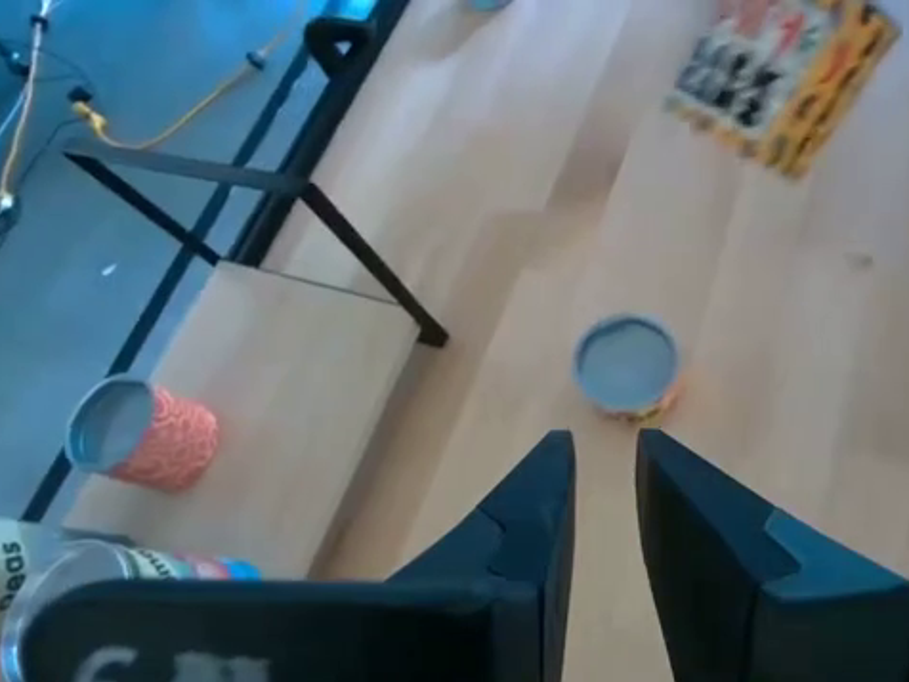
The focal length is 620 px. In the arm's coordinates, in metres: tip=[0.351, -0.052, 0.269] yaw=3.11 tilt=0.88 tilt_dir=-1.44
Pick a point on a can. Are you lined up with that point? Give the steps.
Can: pixel (92, 562)
Where the gripper would land, going straight down: (660, 621)
Error right in the picture ≈ -0.262 m
Error up in the picture ≈ 0.020 m
Picture right, in the arm's axes = (cos(yaw), sin(yaw)) = (cos(3.11), sin(3.11)) = (-1.000, 0.032)
Picture up, in the arm's axes = (-sin(yaw), cos(yaw)) = (-0.032, -1.000)
Move = error right · picture right + error up · picture up = -0.262 · (-1.000, 0.032) + 0.020 · (-0.032, -1.000) = (0.261, -0.028) m
Target = tip + move = (0.351, -0.052) + (0.261, -0.028) = (0.612, -0.080) m
Length of the move = √(0.261² + (-0.028)²) = 0.262 m
Lined up (within 0.02 m)? 0.262 ≥ 0.02, so no
